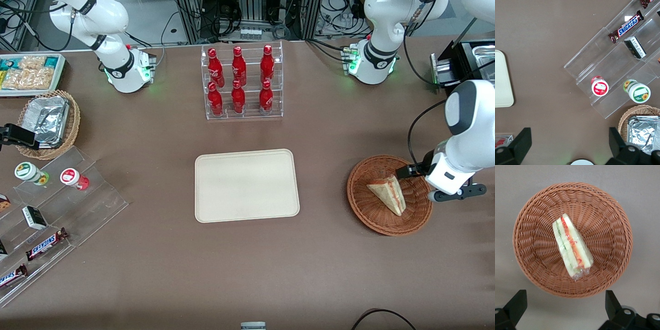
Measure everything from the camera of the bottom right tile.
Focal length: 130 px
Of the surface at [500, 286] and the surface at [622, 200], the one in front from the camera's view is the surface at [622, 200].
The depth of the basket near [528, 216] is 12.5 in.
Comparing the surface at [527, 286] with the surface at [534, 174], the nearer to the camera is the surface at [534, 174].
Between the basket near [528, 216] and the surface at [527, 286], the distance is 9.1 in.
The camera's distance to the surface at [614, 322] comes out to 3.4 in.
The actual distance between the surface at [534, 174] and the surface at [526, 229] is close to 5.4 in.
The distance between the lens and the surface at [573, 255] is 10.7 in.
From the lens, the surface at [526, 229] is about 13.3 in away.
